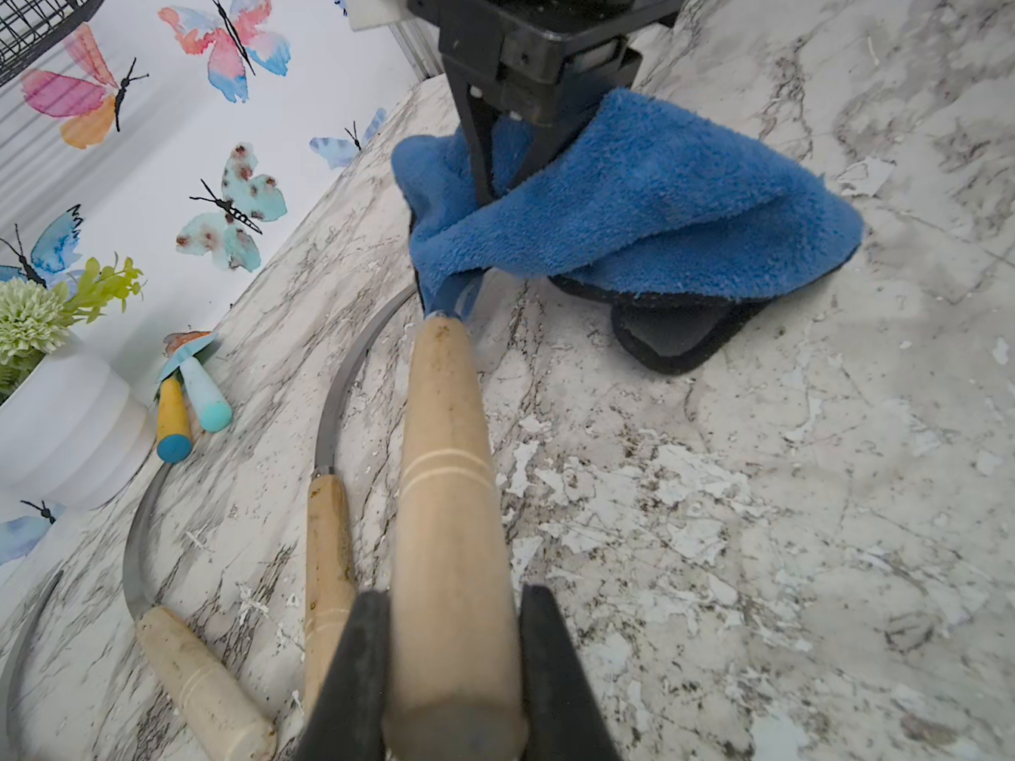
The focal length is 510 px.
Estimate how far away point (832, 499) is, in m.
0.169
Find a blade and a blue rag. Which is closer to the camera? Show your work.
Blade: at (329, 430), depth ≈ 32.9 cm
Blue rag: at (671, 209), depth ≈ 17.8 cm
Compare the depths: 17.8 < 32.9
Answer: blue rag
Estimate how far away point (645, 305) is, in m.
0.219
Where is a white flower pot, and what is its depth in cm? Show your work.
Position in the image: (61, 445)
Opposite edges: (8, 398), (105, 502)
Size in pixels = √((105 − 8)² + (502 − 398)²) = 142 px
Actual size ≈ 11.0 cm
Depth = focal length × actual size ÷ size in pixels = 510 × 11.0 ÷ 142 = 39.5 cm
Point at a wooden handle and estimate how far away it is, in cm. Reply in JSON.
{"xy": [218, 709], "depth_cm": 21.7}
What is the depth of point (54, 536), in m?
0.454
